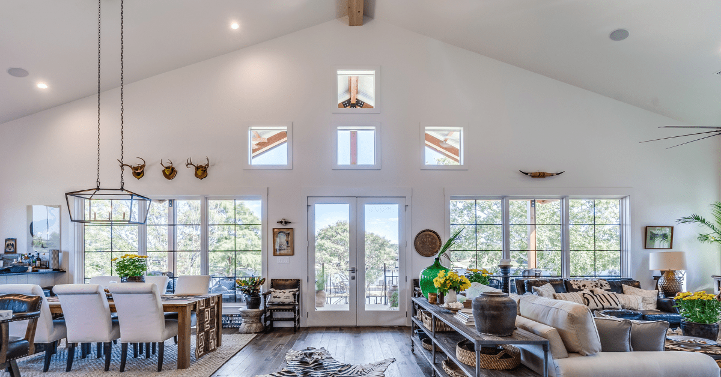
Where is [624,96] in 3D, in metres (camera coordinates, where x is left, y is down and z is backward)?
(-4.14, -1.44, -7.14)

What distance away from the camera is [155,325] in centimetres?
465

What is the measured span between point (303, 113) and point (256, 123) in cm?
76

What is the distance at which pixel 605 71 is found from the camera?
6605 mm

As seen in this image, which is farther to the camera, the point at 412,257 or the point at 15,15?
the point at 412,257

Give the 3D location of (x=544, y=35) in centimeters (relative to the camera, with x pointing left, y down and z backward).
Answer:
(-252, -211, -625)

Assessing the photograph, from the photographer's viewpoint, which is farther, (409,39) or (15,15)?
(409,39)

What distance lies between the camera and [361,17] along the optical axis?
7.05 metres

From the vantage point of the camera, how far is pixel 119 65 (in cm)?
659

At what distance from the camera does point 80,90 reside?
6941 mm

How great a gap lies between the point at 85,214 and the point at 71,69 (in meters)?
2.24

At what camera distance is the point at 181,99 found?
283 inches

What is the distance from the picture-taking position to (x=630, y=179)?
7266 mm

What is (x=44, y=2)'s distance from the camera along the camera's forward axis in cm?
492

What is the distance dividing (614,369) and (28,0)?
6.35 m

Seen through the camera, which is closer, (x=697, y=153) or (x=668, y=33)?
(x=668, y=33)

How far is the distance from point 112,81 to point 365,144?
4.01 meters

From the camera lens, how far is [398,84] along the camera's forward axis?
23.8ft

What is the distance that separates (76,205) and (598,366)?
285 inches

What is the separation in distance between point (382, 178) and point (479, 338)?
4370mm

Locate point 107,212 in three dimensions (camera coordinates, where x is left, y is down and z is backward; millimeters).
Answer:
(4018, 377, -7227)
